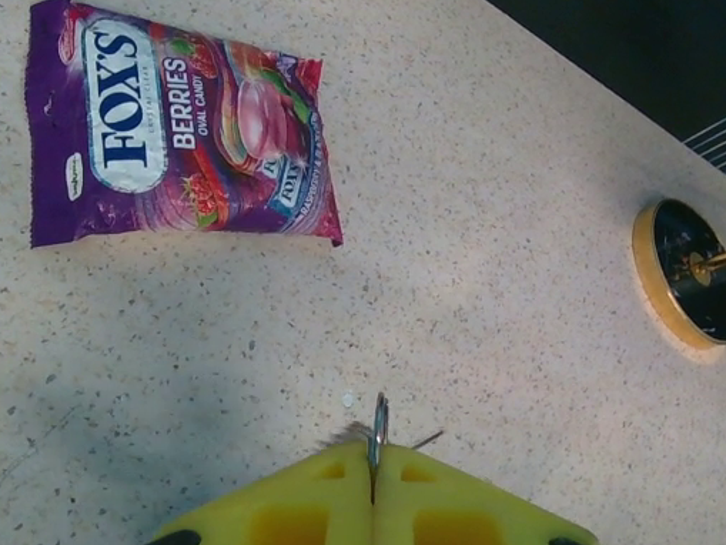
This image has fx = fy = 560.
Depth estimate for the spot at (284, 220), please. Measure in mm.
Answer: Approximately 311 millimeters.
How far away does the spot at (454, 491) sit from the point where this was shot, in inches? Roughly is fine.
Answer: Approximately 3 inches.
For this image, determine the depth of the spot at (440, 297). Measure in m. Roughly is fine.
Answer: Approximately 0.38 meters.
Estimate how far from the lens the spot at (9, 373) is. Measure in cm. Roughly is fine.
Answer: Approximately 24 centimeters.
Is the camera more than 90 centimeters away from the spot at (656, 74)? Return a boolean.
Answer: False
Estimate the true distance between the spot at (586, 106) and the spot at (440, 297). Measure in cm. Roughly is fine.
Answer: Approximately 33 centimeters.
